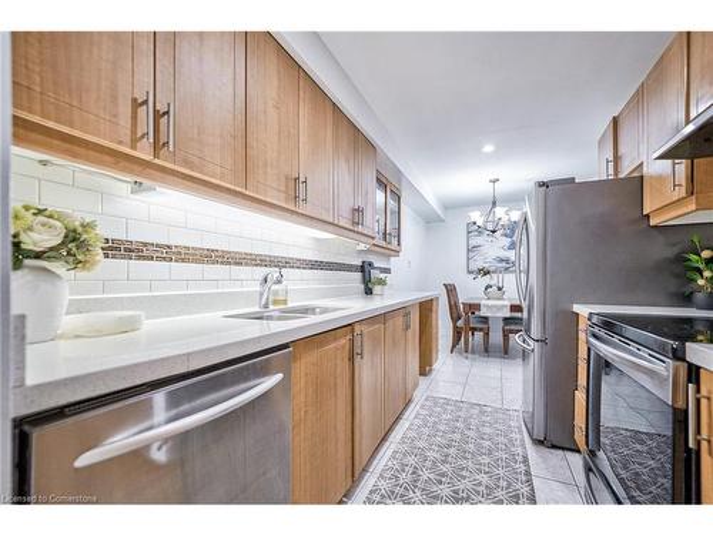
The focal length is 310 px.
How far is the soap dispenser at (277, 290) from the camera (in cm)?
183.1
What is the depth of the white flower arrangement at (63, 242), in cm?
74.3
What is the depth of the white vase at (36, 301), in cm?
74.4
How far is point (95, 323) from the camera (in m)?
0.876
